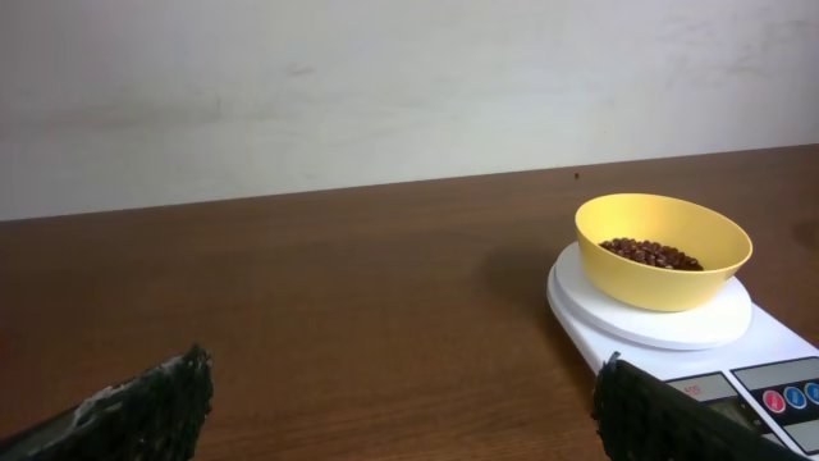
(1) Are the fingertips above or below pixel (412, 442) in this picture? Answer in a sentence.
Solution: The fingertips appear above pixel (412, 442) in the picture.
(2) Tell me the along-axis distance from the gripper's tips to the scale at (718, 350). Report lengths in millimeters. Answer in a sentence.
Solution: To be level with the scale at (718, 350), the gripper must still advance 152 millimeters.
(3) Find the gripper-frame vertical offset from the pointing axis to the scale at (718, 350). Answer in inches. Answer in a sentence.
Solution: The gripper's vertical error to the scale at (718, 350), expressed in its own frame, is 5.1 inches down.
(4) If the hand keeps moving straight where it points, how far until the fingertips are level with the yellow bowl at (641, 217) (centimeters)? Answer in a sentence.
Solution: The axial distance from the jaws to the yellow bowl at (641, 217) is 26.9 centimeters.
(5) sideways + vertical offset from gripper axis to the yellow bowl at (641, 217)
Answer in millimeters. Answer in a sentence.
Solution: In gripper coordinates, pointing the fingers straight at the yellow bowl at (641, 217) calls for a shift of 208 millimeters to the right and 80 millimeters down.
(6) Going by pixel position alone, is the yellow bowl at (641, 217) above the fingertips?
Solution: Yes.
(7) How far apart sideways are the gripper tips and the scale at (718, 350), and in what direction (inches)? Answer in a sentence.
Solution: The side-to-side move that centers the gripper on the scale at (718, 350) is 8.5 inches to the right.
